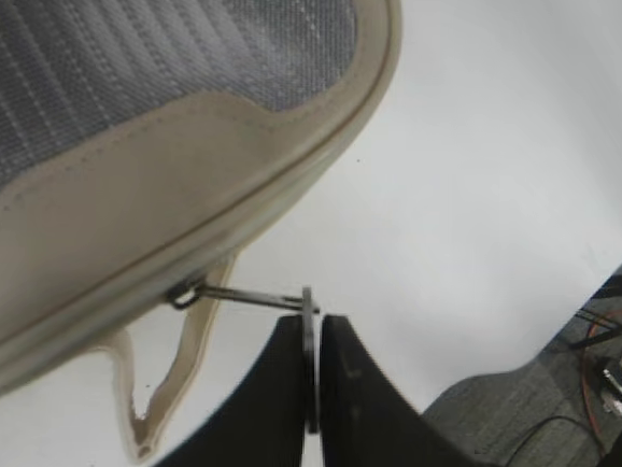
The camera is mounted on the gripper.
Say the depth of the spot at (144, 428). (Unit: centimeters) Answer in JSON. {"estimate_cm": 23.9}
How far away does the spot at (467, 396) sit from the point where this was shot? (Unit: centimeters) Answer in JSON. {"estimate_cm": 162.0}
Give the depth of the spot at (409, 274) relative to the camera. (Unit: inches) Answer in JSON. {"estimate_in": 11.9}
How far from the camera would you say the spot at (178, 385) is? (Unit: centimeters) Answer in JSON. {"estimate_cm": 24.6}
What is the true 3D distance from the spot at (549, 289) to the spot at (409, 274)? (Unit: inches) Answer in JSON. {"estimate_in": 4.0}
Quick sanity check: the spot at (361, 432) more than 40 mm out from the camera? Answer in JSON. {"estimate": true}
